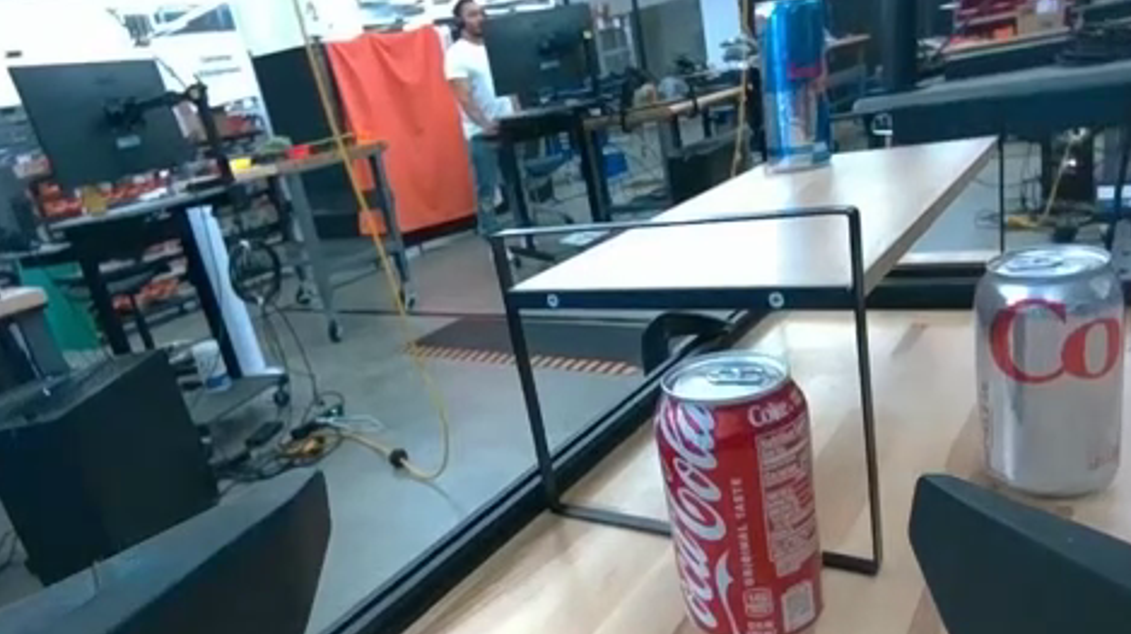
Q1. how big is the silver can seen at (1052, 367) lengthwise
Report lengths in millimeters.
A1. 129

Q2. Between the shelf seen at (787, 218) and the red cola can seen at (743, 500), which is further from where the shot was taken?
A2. shelf

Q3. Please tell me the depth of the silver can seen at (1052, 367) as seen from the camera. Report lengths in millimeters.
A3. 378

